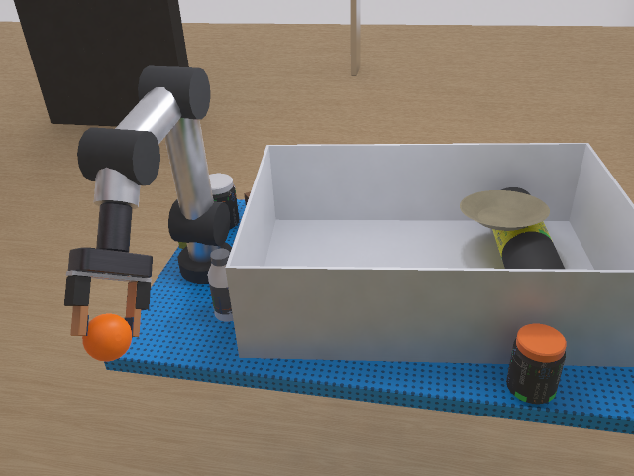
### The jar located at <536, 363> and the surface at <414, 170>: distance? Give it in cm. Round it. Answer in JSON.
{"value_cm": 49}

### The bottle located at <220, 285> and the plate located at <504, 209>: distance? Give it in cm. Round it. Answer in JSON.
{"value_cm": 52}

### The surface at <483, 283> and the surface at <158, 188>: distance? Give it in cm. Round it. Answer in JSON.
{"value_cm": 225}

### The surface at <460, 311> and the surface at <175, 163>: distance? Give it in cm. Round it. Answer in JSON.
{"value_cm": 50}

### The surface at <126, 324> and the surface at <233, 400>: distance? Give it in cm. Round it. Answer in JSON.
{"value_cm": 99}

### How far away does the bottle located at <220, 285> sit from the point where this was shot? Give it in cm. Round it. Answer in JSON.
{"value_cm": 94}

